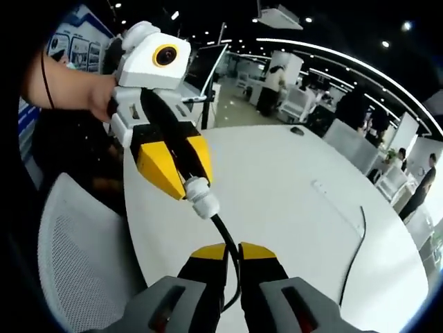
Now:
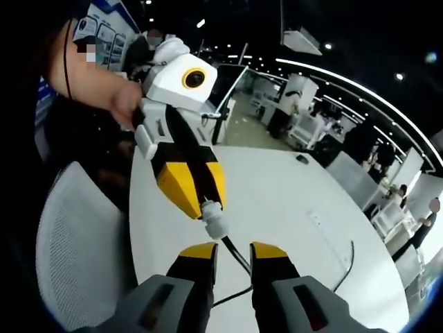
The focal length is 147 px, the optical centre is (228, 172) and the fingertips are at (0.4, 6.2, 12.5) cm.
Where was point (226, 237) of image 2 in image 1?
[216, 216]
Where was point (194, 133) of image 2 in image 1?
[173, 110]
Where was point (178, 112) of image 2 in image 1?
[154, 93]
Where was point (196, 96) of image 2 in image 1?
[170, 73]
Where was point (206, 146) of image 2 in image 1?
[186, 121]
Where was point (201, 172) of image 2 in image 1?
[182, 148]
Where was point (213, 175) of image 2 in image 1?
[195, 149]
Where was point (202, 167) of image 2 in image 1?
[182, 143]
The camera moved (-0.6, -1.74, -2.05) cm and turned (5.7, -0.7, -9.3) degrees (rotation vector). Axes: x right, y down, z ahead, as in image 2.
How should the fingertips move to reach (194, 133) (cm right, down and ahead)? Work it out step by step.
In image 1: (173, 110)
Lens distortion: too large to triangulate
Depth ≈ 15.2 cm
Right of the camera ≈ -3.6 cm
Down from the camera ≈ -4.2 cm
From the fingertips = (right, down, depth) - fingertips = (-3.6, -4.2, 15.2) - (0.4, 6.2, 12.5) = (-4.0, -10.4, 2.7) cm
Between the fingers? no
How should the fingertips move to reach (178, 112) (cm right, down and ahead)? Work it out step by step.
In image 1: (154, 93)
Lens distortion: too large to triangulate
Depth ≈ 15.2 cm
Right of the camera ≈ -5.8 cm
Down from the camera ≈ -6.9 cm
From the fingertips = (right, down, depth) - fingertips = (-5.8, -6.9, 15.2) - (0.4, 6.2, 12.5) = (-6.2, -13.1, 2.7) cm
Between the fingers? no
